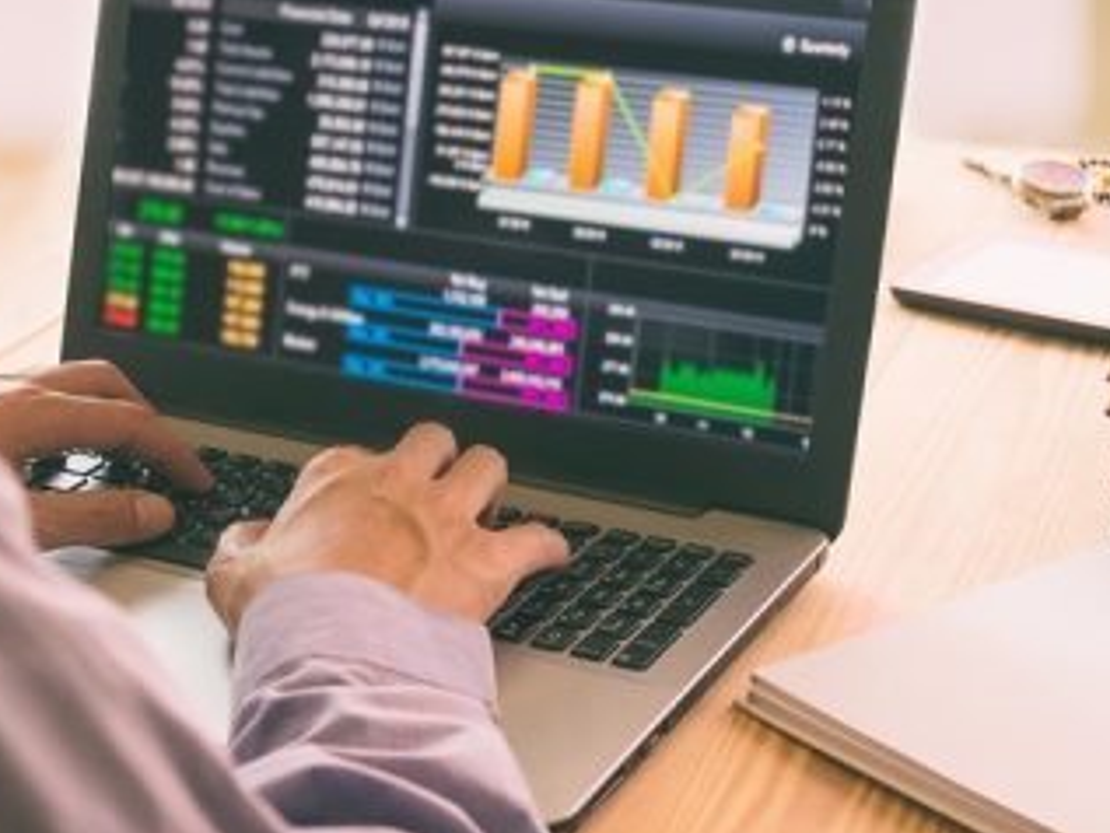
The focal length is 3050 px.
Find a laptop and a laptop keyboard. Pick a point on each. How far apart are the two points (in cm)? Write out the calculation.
Laptop: pixel (498, 243), depth ~ 128.4 cm
Laptop keyboard: pixel (537, 614), depth ~ 117.2 cm
Gap in the image plane ~ 14.8 cm
Depth gap = 128.4 - 117.2 = 11.2 cm
Total distance = sqrt(gap in the image plane**2 + depth gap**2) = sqrt(14.8**2 + 11.2**2) = 18.6 cm
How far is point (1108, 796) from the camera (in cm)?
105.0
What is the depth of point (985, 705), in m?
1.106
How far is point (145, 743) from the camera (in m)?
0.809
